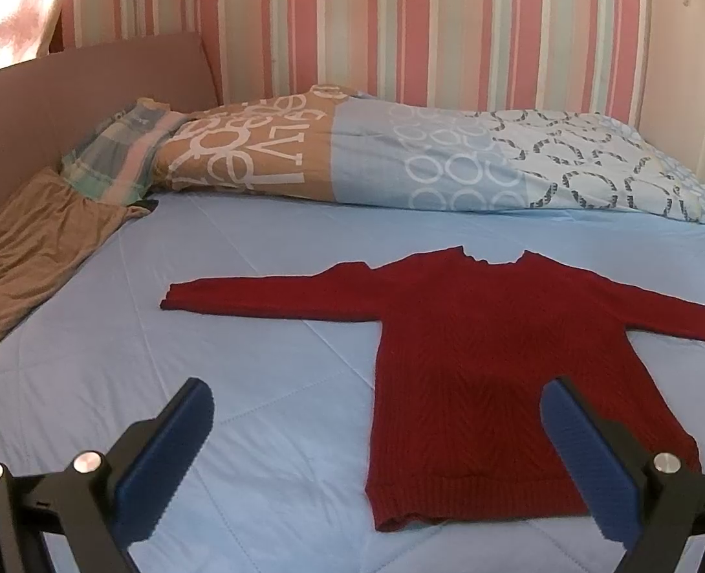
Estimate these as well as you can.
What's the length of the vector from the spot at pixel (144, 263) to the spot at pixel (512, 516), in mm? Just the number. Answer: 807
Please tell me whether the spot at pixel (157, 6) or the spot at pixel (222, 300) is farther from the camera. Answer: spot at pixel (157, 6)
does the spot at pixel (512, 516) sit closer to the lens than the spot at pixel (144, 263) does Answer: yes
